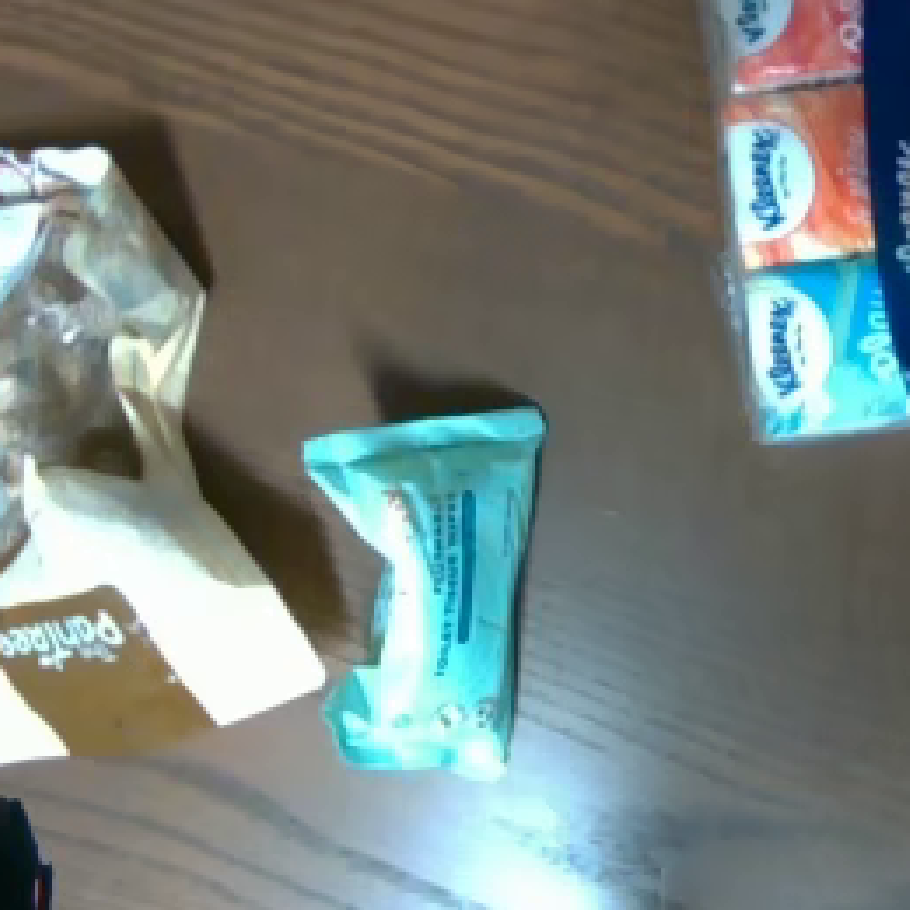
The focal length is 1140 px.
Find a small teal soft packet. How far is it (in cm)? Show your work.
Pixel: (425, 481)
Opposite edges: (425, 421), (425, 768)
Span in pixels = 768 − 421 = 347 px
Actual span ≈ 11.7 cm
Distance = focal length × actual span / span in pixels = 1140 × 11.7 / 347 = 38.4 cm
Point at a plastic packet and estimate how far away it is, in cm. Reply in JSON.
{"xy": [855, 292], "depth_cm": 34.4}
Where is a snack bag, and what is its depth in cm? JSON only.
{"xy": [117, 631], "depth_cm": 37.8}
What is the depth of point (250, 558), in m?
0.385
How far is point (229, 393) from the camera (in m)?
0.422
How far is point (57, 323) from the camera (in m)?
0.388
